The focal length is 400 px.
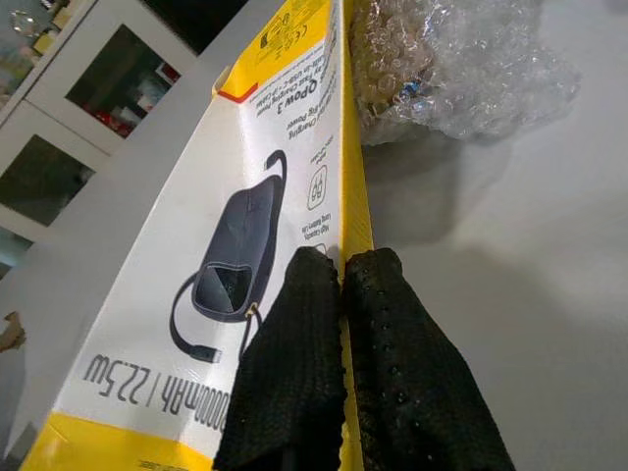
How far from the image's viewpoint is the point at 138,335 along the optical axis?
0.134 metres

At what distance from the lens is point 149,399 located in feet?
0.424

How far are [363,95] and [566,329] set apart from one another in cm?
9.4

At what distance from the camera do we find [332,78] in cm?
13.6

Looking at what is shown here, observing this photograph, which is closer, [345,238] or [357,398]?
[357,398]

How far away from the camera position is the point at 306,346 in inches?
2.60

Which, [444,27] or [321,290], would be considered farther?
[444,27]

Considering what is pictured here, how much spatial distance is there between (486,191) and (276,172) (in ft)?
0.257

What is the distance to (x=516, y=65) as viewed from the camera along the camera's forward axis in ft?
0.442

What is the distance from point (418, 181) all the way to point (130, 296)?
11.2 centimetres

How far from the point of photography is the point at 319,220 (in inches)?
4.92

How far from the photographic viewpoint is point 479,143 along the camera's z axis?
138 mm

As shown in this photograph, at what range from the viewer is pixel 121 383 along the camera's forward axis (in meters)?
0.127

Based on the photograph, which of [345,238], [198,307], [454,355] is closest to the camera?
[454,355]

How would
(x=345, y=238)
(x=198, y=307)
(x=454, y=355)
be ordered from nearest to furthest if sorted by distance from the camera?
1. (x=454, y=355)
2. (x=345, y=238)
3. (x=198, y=307)

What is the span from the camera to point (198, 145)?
181 millimetres

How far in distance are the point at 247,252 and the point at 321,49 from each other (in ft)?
0.275

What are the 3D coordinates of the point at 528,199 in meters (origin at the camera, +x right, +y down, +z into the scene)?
(0.066, -0.009, 0.122)

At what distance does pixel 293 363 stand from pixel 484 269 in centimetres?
7.8

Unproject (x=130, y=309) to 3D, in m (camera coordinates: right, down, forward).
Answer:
(-0.064, 0.028, 0.139)

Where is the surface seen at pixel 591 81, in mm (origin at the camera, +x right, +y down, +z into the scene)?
(87, -46, 124)
